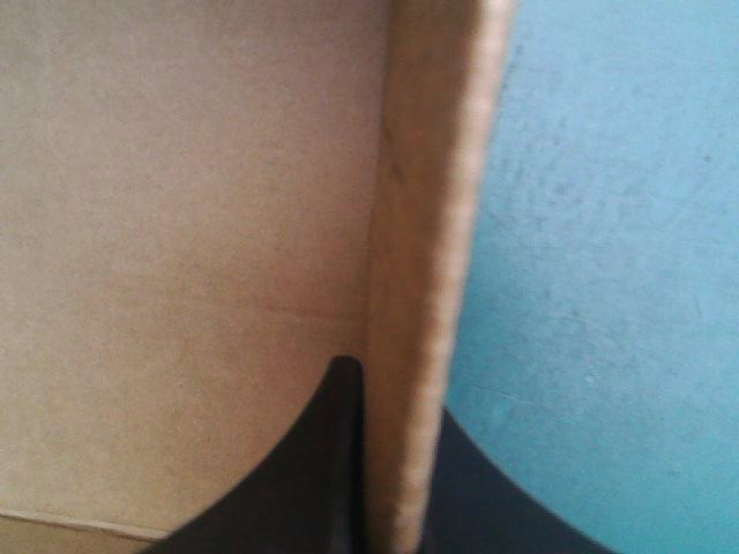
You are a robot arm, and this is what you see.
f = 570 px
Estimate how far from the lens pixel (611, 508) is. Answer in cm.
I'd say 21.8cm.
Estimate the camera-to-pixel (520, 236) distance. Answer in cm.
I'd estimate 21.2cm.
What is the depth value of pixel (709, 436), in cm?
The camera is 21.2cm from pixel (709, 436).
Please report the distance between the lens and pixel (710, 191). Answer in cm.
The camera is 20.5cm from pixel (710, 191).
